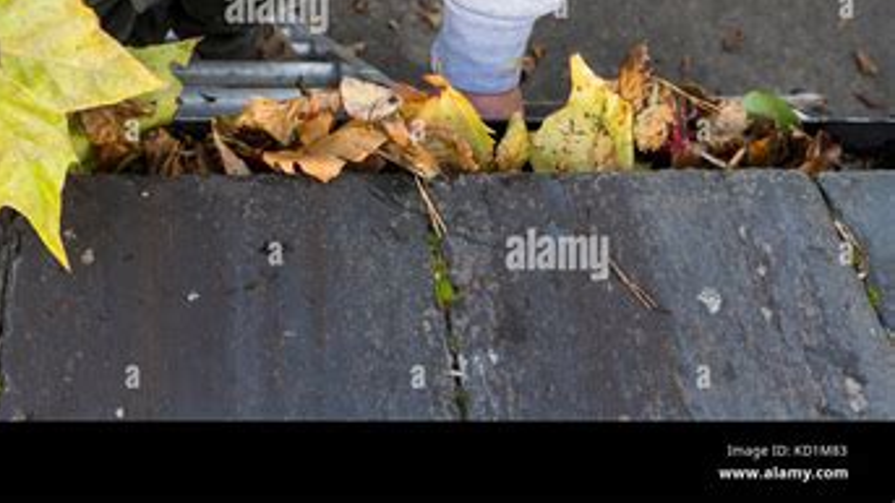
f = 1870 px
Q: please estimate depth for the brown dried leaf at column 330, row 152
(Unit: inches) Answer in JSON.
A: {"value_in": 46}
